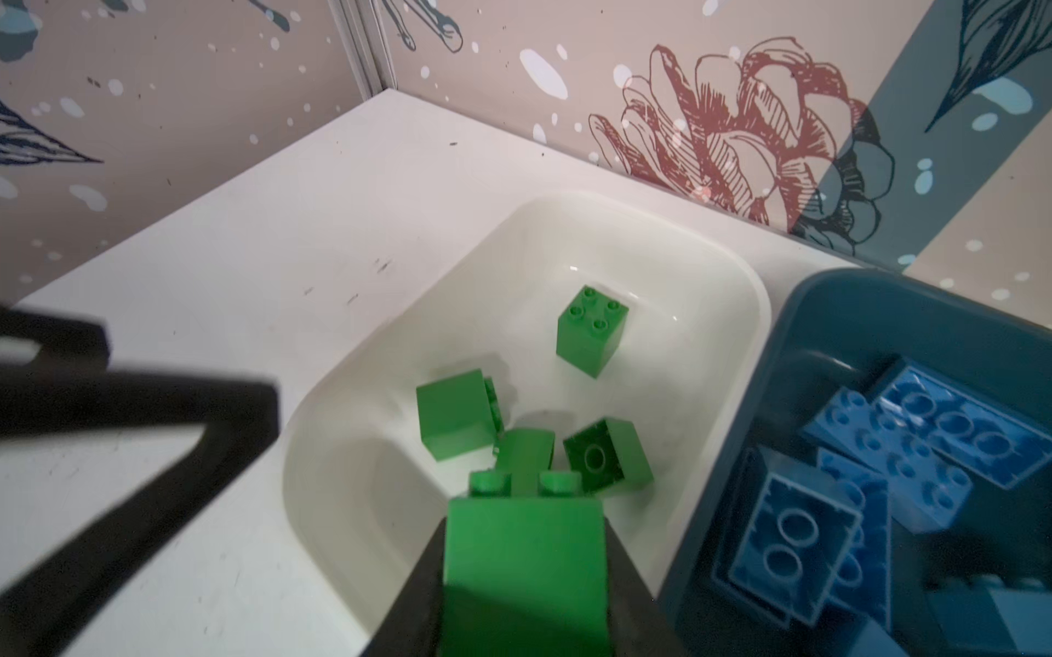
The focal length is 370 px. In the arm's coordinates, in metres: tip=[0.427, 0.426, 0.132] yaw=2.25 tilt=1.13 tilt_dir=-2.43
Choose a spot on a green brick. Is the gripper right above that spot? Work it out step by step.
Green brick: pixel (604, 450)
Where the gripper would land: (520, 533)
Offset right in the picture ≈ 0.039 m
Offset up in the picture ≈ 0.051 m
Picture right, in the arm's axes = (cos(yaw), sin(yaw)) = (cos(2.25), sin(2.25)) = (-0.628, 0.778)
Picture up, in the arm's axes = (-sin(yaw), cos(yaw)) = (-0.778, -0.628)
Move = offset right × picture right + offset up × picture up = 0.039 × (-0.628, 0.778) + 0.051 × (-0.778, -0.628) = (-0.064, -0.002) m
Goal = tip + move = (0.427, 0.426) + (-0.064, -0.002) = (0.363, 0.424) m
Distance to move = √((-0.064)² + (-0.002)²) = 0.064 m
Lined up (within 0.02 m)? 0.064 ≥ 0.02, so no
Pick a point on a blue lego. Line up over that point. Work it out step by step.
Blue lego: pixel (929, 484)
Where the gripper would land: (520, 533)
Offset right in the picture ≈ 0.196 m
Offset up in the picture ≈ 0.033 m
Picture right, in the arm's axes = (cos(yaw), sin(yaw)) = (cos(2.25), sin(2.25)) = (-0.628, 0.778)
Picture up, in the arm's axes = (-sin(yaw), cos(yaw)) = (-0.778, -0.628)
Move = offset right × picture right + offset up × picture up = 0.196 × (-0.628, 0.778) + 0.033 × (-0.778, -0.628) = (-0.149, 0.132) m
Goal = tip + move = (0.427, 0.426) + (-0.149, 0.132) = (0.278, 0.558) m
Distance to move = √((-0.149)² + 0.132²) = 0.199 m
Already lined up (within 0.02 m)? 0.199 ≥ 0.02, so no
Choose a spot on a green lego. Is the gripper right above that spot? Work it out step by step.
Green lego: pixel (593, 316)
Where the gripper would land: (520, 533)
Offset right in the picture ≈ 0.040 m
Offset up in the picture ≈ 0.121 m
Picture right, in the arm's axes = (cos(yaw), sin(yaw)) = (cos(2.25), sin(2.25)) = (-0.628, 0.778)
Picture up, in the arm's axes = (-sin(yaw), cos(yaw)) = (-0.778, -0.628)
Move = offset right × picture right + offset up × picture up = 0.040 × (-0.628, 0.778) + 0.121 × (-0.778, -0.628) = (-0.119, -0.045) m
Goal = tip + move = (0.427, 0.426) + (-0.119, -0.045) = (0.308, 0.381) m
Distance to move = √((-0.119)² + (-0.045)²) = 0.127 m
Lined up (within 0.02 m)? 0.127 ≥ 0.02, so no
